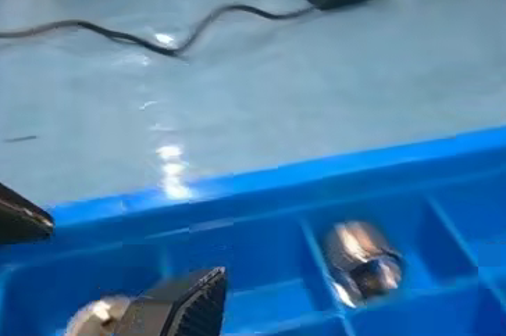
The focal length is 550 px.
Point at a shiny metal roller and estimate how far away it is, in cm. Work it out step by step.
Location: (364, 263)
Edge pixels: (331, 271), (391, 246)
Span in the image = √((391 - 331)² + (271 - 246)²) = 65 px
Actual span ≈ 2.6 cm
Depth = focal length · actual span / span in the image = 550 · 2.6 / 65 = 22.0 cm
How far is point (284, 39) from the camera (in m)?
0.433
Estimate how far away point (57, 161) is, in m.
0.315
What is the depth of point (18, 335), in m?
0.188
